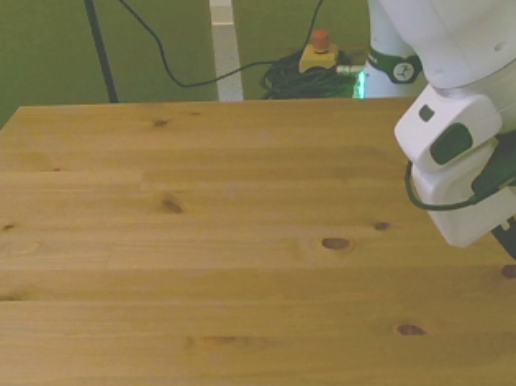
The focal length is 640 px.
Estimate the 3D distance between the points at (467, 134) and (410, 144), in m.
0.04
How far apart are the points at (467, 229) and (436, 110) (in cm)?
9.9
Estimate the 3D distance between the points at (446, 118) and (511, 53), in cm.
6.4
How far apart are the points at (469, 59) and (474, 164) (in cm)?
8.2
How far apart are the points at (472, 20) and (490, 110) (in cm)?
6.6
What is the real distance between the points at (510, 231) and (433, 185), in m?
0.09
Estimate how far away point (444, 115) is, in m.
0.46
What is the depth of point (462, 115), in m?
0.44
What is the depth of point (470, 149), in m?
0.46
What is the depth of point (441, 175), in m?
0.47
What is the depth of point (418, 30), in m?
0.42
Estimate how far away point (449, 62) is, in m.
0.43
